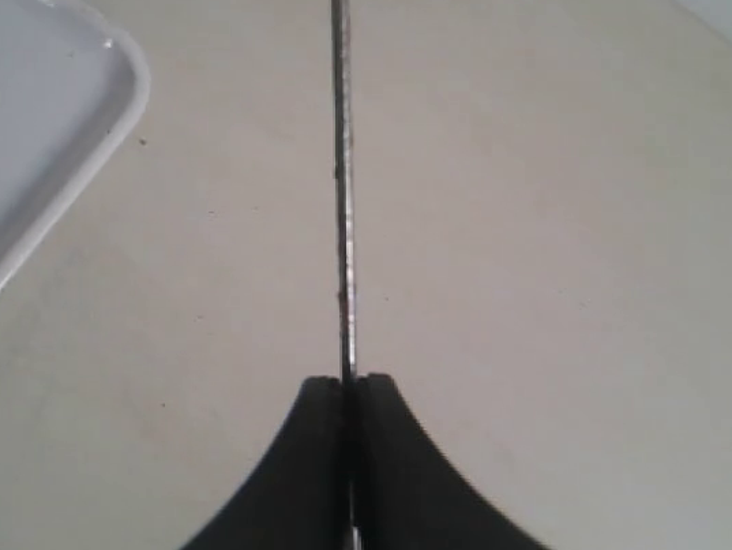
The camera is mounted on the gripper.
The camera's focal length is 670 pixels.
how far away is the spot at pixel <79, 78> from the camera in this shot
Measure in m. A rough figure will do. 0.29 m
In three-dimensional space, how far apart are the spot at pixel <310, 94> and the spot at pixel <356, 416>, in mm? 244 mm
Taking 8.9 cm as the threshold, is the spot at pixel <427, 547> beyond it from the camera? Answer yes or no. No
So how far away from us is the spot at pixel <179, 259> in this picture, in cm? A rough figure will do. 29 cm
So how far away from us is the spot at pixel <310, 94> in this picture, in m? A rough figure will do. 0.32 m
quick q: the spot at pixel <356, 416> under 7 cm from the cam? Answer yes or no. No
